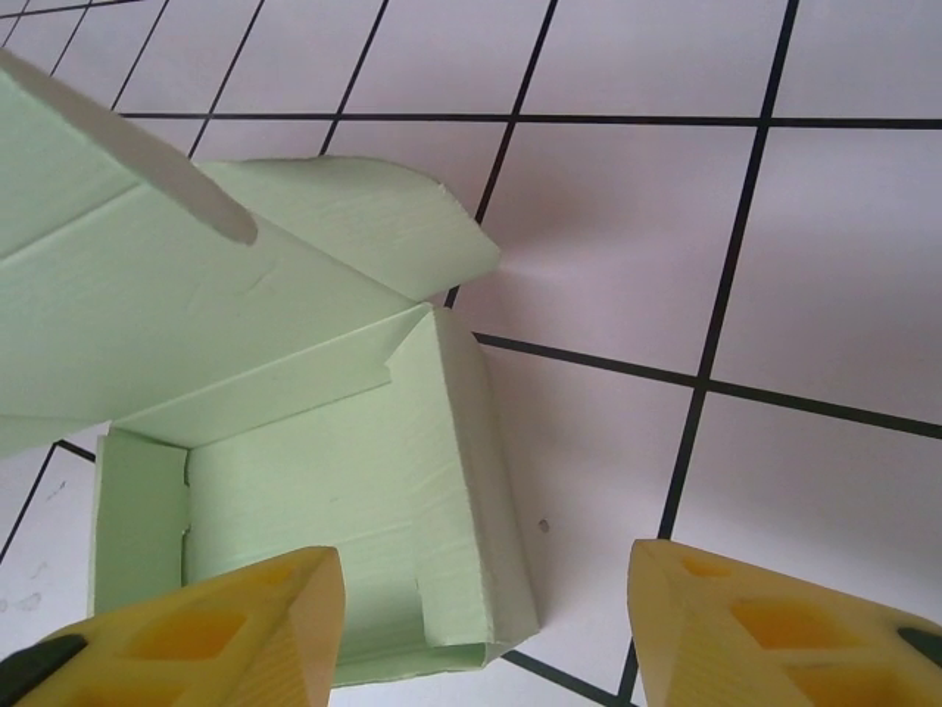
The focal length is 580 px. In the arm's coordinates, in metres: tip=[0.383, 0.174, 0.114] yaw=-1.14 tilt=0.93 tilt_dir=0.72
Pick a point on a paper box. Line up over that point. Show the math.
Paper box: pixel (292, 401)
Going straight down, the gripper lands at: (601, 589)
Error right in the picture ≈ -0.111 m
Error up in the picture ≈ 0.072 m
Picture right, in the arm's axes = (cos(yaw), sin(yaw)) = (cos(-1.14), sin(-1.14)) = (0.418, -0.909)
Picture up, in the arm's axes = (-sin(yaw), cos(yaw)) = (0.909, 0.418)
Move = error right · picture right + error up · picture up = -0.111 · (0.418, -0.909) + 0.072 · (0.909, 0.418) = (0.019, 0.131) m
New position = tip + move = (0.383, 0.174) + (0.019, 0.131) = (0.402, 0.305) m
Distance to move = √(0.019² + 0.131²) = 0.132 m
Lined up already (within 0.02 m)? 0.132 ≥ 0.02, so no
